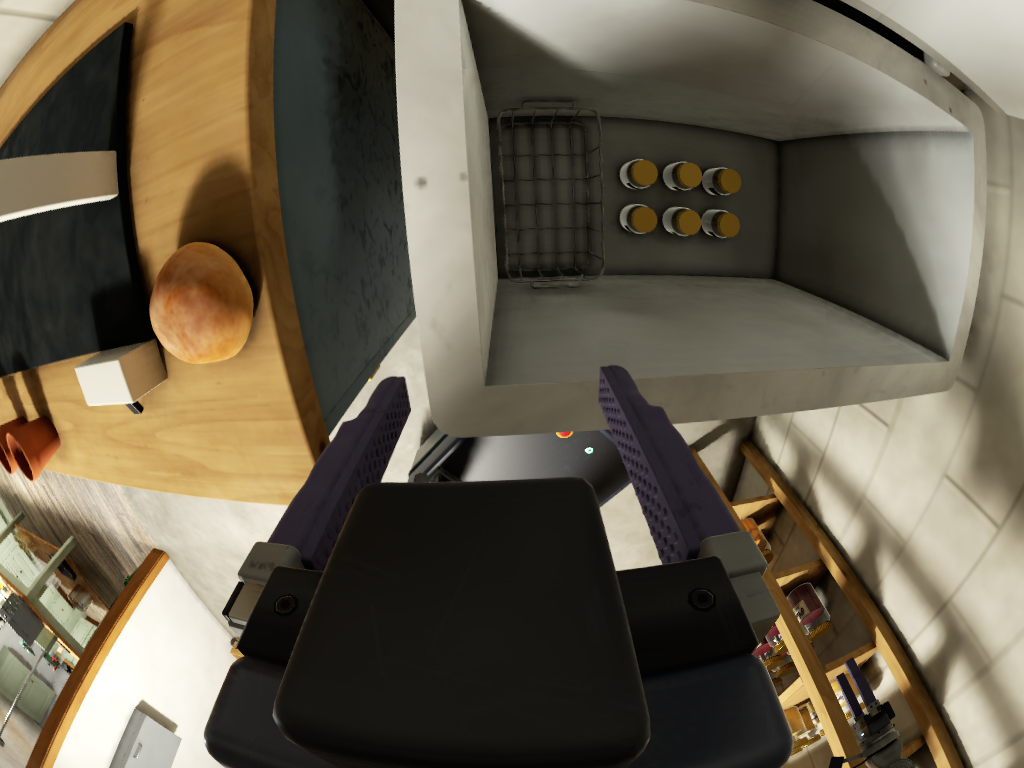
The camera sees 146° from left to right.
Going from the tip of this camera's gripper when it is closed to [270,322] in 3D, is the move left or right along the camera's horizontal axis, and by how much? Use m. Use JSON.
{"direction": "left", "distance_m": 0.172}

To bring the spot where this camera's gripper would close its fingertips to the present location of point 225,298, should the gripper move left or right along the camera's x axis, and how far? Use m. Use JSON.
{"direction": "left", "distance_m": 0.182}

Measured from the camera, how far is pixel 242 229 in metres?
0.225

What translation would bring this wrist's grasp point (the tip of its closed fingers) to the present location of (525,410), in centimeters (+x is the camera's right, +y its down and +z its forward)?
(1.8, 2.5, 24.9)

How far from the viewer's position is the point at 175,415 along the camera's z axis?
0.942 ft

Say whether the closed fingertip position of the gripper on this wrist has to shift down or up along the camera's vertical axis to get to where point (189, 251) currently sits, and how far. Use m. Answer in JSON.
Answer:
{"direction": "up", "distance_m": 0.091}

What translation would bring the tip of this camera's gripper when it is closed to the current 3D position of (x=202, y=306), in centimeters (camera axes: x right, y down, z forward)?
(-19.3, -5.1, 3.2)

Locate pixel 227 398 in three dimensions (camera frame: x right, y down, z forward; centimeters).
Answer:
(-23.9, 1.2, 28.0)

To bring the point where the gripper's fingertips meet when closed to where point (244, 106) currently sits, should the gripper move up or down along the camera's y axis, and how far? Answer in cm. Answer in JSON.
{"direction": "up", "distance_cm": 19.3}

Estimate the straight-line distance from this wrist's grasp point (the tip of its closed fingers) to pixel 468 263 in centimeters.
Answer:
21.8

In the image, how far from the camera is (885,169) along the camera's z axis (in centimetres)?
46.4

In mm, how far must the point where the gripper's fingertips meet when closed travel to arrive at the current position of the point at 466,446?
913

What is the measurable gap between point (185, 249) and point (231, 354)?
84 mm

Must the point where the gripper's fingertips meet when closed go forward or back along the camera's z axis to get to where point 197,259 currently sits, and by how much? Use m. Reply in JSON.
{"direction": "forward", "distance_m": 0.030}

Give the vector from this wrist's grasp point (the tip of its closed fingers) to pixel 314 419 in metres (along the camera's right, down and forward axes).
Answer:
(-0.163, 0.028, 0.144)

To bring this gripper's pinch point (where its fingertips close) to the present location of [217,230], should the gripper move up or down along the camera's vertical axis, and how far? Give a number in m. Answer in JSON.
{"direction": "up", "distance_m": 0.113}

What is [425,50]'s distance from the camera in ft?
0.872

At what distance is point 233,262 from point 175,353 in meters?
0.077

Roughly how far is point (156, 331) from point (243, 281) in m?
0.077

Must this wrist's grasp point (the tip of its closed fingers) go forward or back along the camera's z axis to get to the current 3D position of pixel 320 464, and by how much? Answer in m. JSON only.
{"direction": "back", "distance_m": 0.061}
